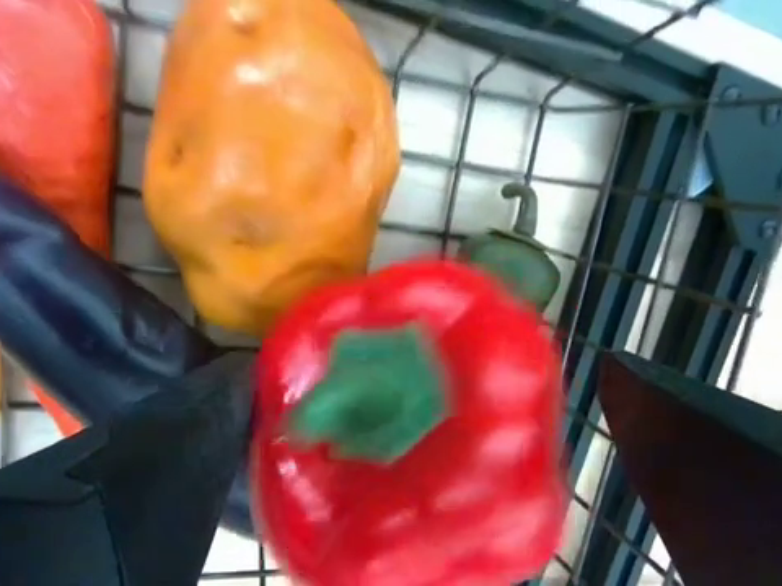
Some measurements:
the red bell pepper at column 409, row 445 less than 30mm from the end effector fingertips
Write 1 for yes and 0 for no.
1

